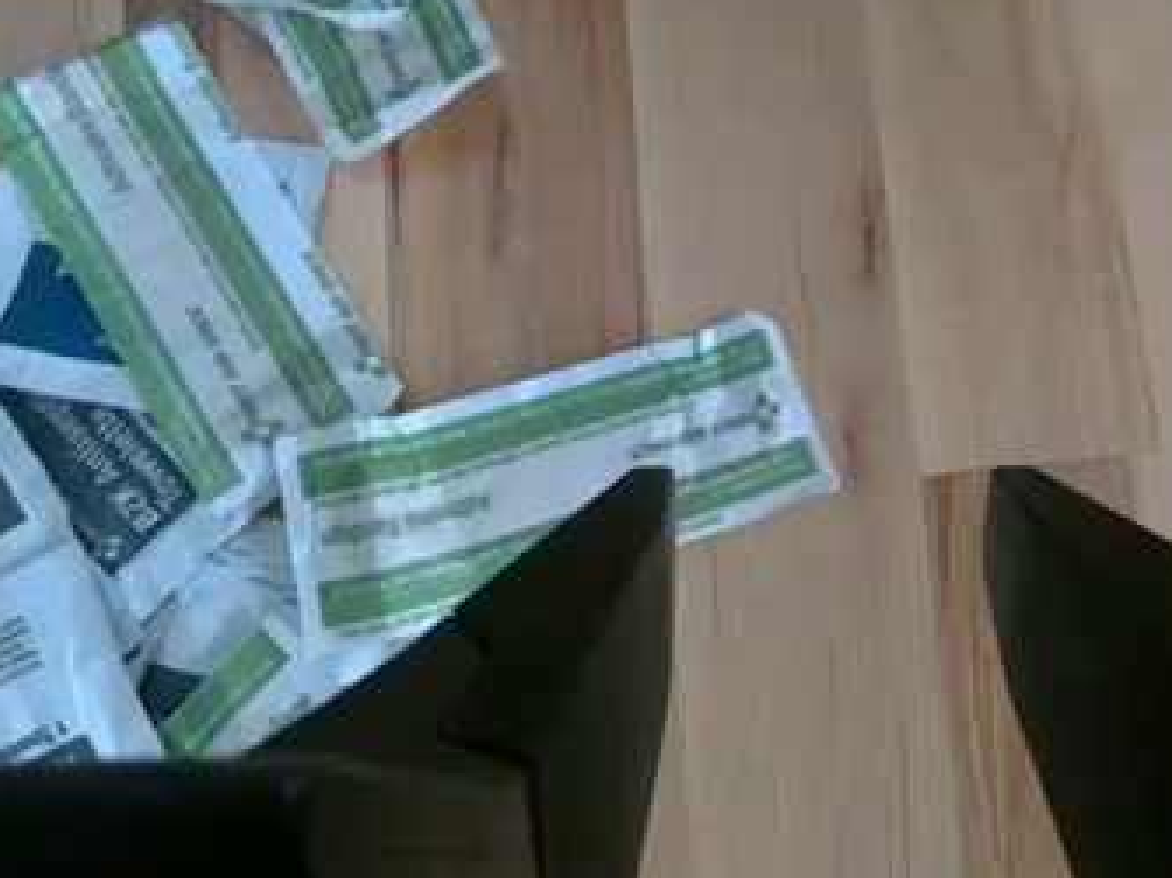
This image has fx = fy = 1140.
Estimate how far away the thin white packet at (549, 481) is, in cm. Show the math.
Physical size ≈ 8.7 cm
Opposite edges: (291, 550), (808, 413)
Apparent size = √((808 - 291)² + (550 - 413)²) = 535 px
Distance from the camera = focal length × physical size / apparent size = 1140 × 8.7 / 535 = 18.5 cm
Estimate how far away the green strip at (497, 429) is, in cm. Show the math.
Physical size ≈ 8.0 cm
Opposite edges: (301, 484), (770, 354)
Apparent size = √((770 - 301)² + (484 - 354)²) = 487 px
Distance from the camera = focal length × physical size / apparent size = 1140 × 8.0 / 487 = 18.7 cm
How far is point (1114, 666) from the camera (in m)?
0.078
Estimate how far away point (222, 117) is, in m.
0.194
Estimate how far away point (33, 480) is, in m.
0.176
